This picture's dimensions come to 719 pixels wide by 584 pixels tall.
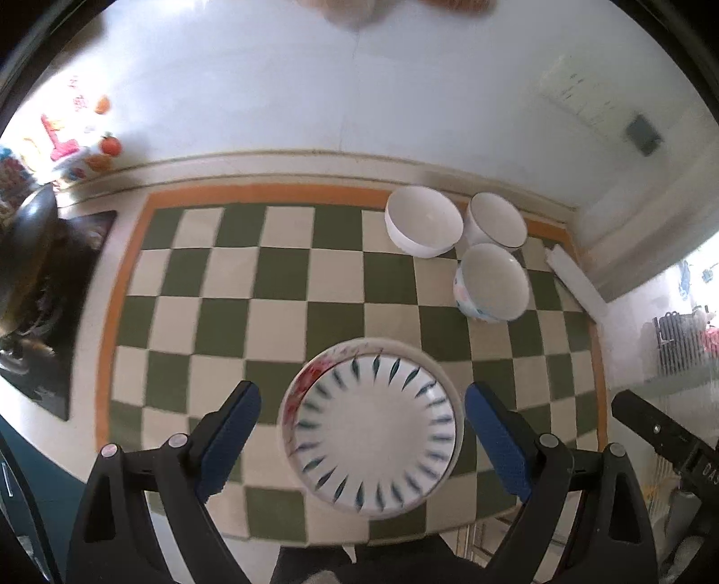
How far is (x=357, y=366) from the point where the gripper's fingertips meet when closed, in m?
0.172

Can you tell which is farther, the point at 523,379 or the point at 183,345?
the point at 523,379

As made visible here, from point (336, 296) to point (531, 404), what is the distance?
0.339m

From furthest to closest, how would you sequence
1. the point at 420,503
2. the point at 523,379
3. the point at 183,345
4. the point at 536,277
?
the point at 536,277 > the point at 523,379 > the point at 183,345 > the point at 420,503

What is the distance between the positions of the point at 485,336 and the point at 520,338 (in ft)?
0.229

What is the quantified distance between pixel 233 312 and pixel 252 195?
206mm

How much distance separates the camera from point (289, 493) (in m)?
0.264

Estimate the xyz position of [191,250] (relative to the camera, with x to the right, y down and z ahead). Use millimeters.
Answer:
(-261, -84, 356)

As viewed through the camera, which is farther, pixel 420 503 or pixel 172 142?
pixel 172 142

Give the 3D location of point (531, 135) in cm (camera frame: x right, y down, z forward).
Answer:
(28.3, -28.4, 33.1)

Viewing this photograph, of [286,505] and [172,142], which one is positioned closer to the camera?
[286,505]

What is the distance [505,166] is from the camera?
1.346 ft

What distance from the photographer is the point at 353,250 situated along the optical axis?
394 millimetres

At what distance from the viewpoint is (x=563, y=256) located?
0.444 metres

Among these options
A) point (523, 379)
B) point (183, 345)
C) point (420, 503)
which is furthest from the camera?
point (523, 379)

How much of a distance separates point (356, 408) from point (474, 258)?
0.250m

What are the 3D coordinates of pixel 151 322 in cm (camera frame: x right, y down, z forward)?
(-30.0, 2.5, 30.8)

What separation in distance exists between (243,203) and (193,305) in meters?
0.184

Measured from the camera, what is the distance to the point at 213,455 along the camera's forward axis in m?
0.068

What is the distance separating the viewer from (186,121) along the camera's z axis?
0.296 m

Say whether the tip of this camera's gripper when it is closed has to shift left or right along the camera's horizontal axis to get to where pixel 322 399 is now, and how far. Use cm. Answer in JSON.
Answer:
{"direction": "left", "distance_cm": 4.3}

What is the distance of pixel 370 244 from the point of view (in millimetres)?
403

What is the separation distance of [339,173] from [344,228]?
4.72 inches

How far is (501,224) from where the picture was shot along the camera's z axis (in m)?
0.406

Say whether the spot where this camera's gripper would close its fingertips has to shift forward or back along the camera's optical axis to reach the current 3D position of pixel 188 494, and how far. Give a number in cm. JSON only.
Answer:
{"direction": "back", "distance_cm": 8.4}

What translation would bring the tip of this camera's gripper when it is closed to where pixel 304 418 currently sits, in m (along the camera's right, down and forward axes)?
(-0.060, 0.085, 0.138)

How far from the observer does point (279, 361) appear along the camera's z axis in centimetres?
32.1
